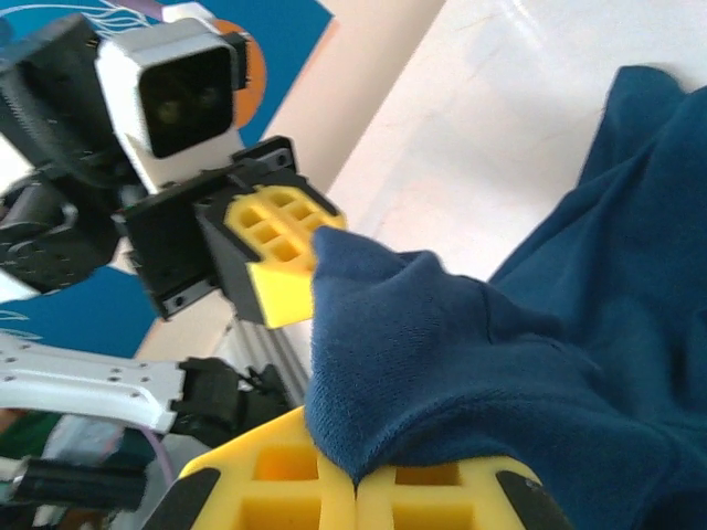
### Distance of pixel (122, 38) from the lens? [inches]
5.9

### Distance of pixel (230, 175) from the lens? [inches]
7.9

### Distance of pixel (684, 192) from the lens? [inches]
10.6

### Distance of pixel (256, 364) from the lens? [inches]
26.6

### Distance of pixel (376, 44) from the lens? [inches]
29.3

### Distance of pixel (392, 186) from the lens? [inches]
23.4

